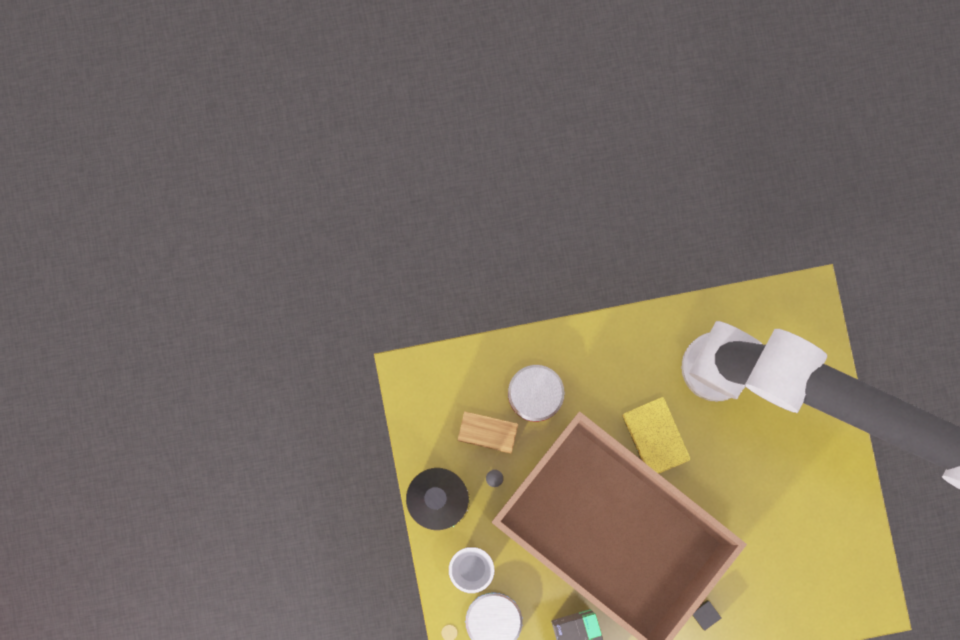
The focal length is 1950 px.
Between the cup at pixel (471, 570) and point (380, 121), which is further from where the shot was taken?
point (380, 121)
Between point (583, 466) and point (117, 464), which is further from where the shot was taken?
point (117, 464)
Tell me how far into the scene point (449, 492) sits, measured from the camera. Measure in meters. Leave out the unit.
2.69
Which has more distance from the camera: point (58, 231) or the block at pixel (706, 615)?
point (58, 231)
